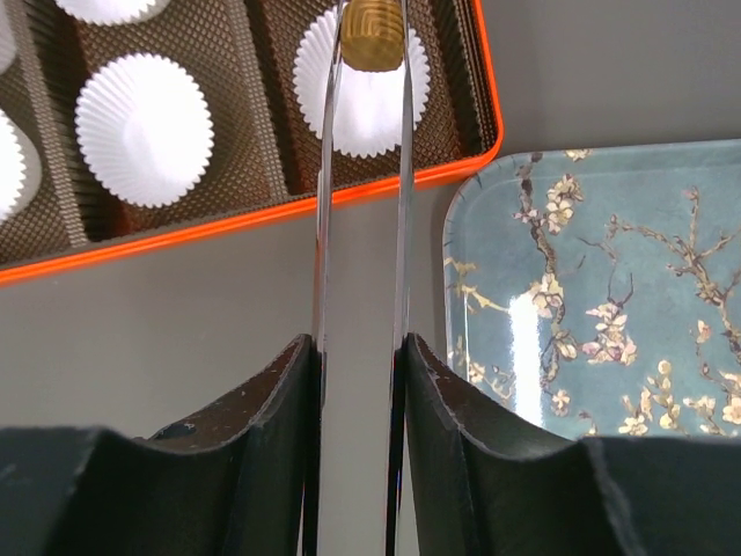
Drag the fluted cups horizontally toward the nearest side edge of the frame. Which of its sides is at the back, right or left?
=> right
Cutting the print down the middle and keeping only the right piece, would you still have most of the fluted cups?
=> no
